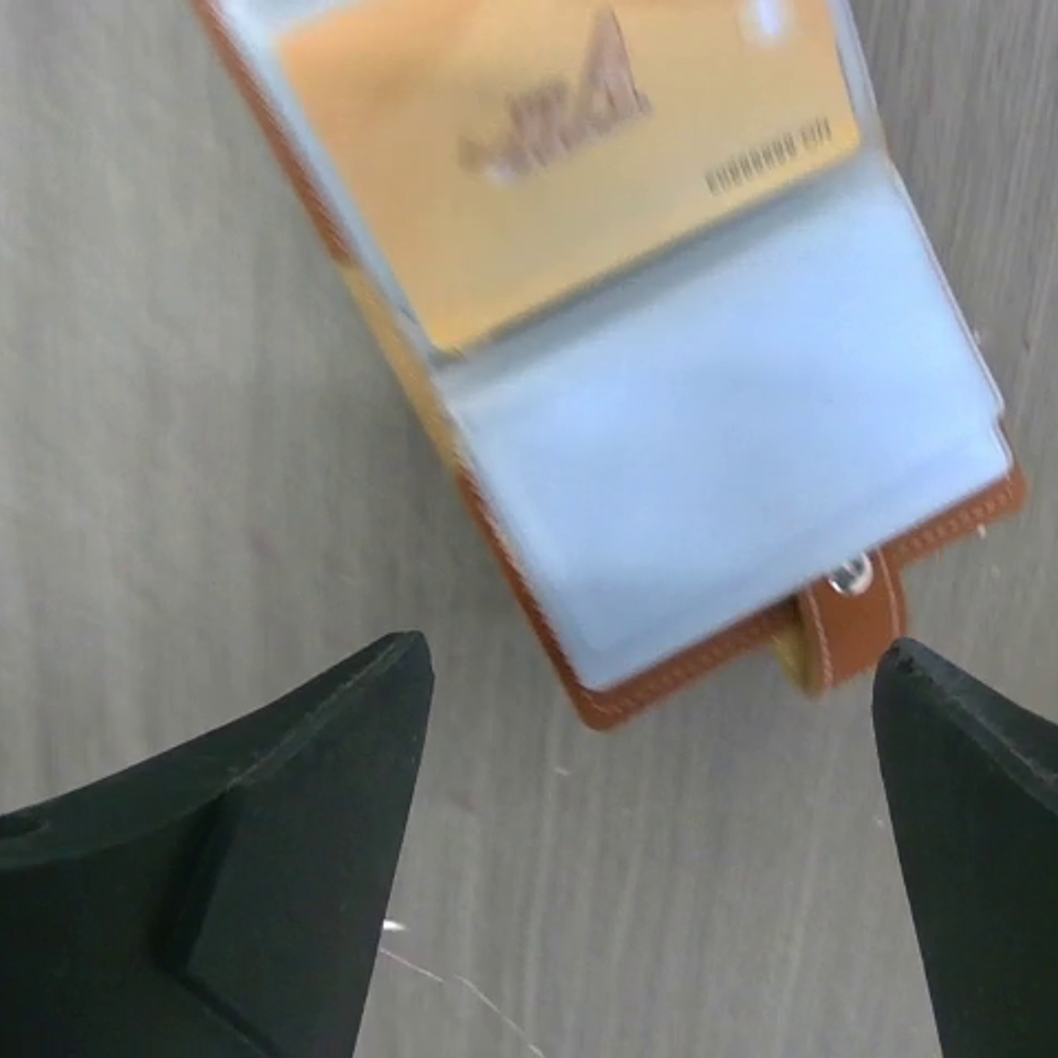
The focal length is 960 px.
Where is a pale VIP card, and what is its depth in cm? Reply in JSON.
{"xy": [547, 131], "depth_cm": 15.5}
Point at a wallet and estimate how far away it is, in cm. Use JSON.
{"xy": [594, 175], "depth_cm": 16.0}
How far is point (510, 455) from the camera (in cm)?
17.0
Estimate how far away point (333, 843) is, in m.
0.108
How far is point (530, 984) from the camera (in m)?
0.230
